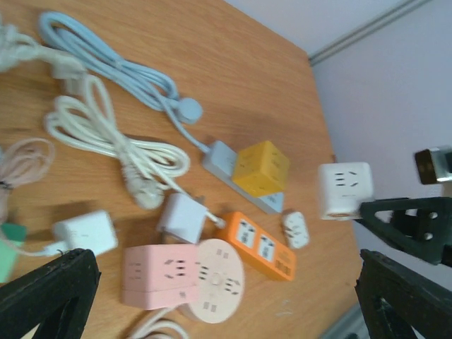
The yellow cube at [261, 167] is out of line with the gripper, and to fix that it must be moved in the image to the left.
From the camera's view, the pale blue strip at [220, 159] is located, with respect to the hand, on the left.
